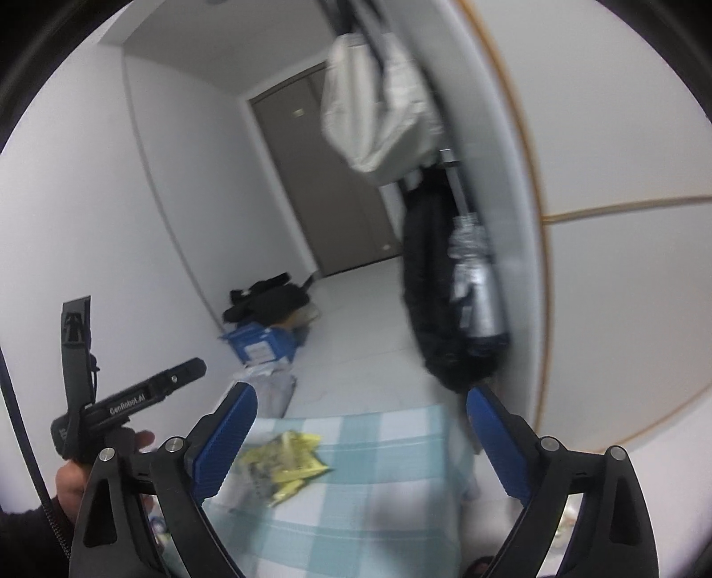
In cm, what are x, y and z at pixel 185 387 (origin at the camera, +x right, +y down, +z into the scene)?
(-84.1, 37.7, 106.4)

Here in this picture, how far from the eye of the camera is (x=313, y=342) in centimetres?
165.1

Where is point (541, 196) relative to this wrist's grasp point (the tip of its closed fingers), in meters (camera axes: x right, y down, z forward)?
(0.167, -0.142, 0.074)

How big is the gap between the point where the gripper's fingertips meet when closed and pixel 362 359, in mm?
1213

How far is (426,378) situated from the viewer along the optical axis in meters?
1.055

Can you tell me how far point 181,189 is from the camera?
124.5 centimetres

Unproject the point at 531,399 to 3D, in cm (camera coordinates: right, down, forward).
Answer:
(24.2, 13.1, 32.7)

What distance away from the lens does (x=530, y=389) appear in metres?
0.325

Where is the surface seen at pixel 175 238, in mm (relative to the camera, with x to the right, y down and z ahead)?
(-1005, -375, 1188)

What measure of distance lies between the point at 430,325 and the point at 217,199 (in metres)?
1.717

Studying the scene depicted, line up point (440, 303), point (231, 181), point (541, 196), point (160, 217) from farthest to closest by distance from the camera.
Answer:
point (231, 181)
point (160, 217)
point (440, 303)
point (541, 196)

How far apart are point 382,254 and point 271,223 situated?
106.5 cm

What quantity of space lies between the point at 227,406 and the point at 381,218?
2.474 metres

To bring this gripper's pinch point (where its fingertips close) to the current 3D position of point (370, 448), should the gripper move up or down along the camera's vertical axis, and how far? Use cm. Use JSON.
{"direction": "down", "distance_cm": 17.4}

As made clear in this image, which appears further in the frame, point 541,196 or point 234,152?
point 234,152

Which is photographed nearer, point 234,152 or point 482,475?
point 482,475

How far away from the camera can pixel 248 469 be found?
1.308ft

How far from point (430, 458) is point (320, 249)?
8.193 feet

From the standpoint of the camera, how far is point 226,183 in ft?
5.503

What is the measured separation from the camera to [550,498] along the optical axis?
43mm

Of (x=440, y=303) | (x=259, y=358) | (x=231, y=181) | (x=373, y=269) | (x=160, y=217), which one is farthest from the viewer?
(x=373, y=269)

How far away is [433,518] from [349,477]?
0.141 meters

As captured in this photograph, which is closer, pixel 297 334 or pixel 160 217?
pixel 160 217

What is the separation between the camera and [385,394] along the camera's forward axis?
3.485 ft

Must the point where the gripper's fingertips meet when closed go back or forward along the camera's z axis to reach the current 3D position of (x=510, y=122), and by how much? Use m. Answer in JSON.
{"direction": "forward", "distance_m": 0.046}

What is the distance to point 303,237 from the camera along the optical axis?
256.7cm

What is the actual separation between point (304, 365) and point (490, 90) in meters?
1.455
